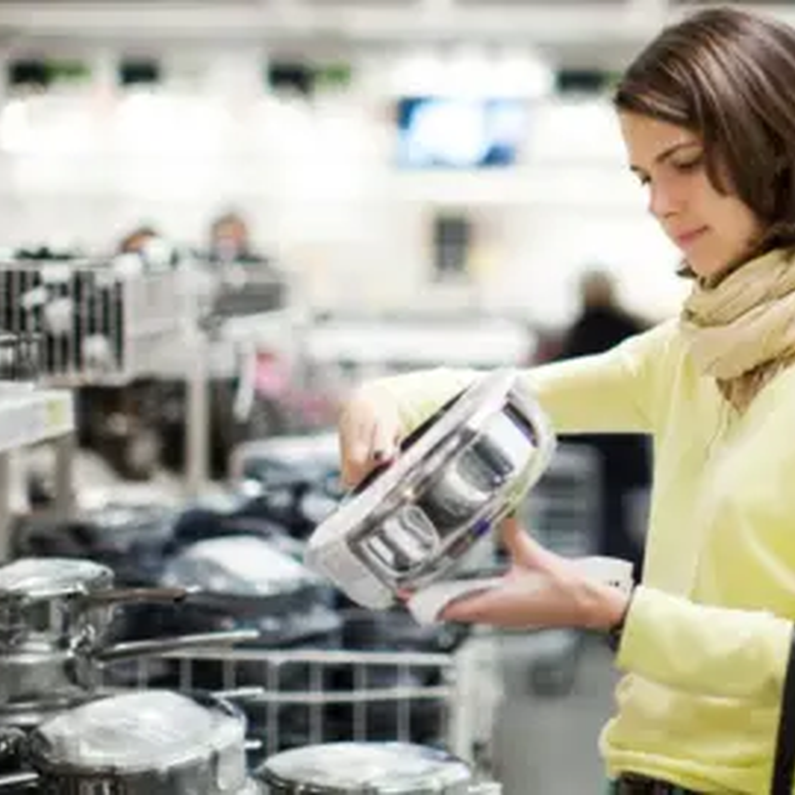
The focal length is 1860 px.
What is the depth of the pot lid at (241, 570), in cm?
264.6
